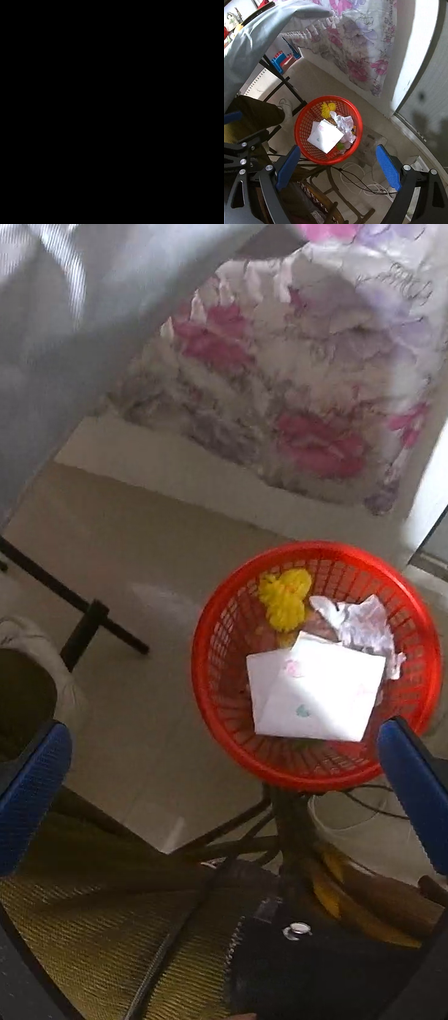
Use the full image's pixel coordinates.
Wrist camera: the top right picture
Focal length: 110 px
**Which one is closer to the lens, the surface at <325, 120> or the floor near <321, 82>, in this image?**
The surface at <325, 120>

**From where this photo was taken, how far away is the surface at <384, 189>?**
40.9 cm

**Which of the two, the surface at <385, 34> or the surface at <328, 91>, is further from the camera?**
The surface at <328, 91>

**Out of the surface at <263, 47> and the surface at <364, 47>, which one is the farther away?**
The surface at <364, 47>

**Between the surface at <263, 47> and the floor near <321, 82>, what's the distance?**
77.6 cm

